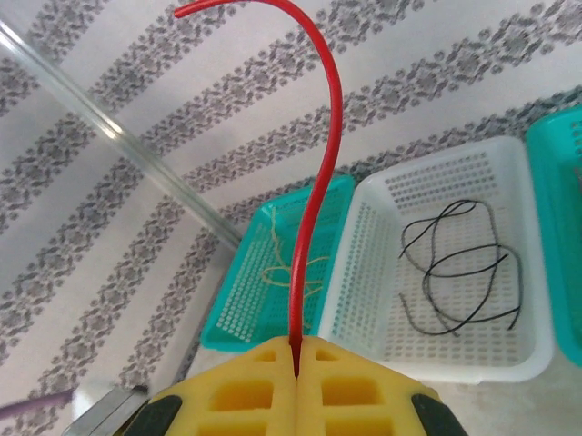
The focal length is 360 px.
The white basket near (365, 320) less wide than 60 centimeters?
yes
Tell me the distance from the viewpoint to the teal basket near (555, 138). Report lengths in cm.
48.4 centimeters
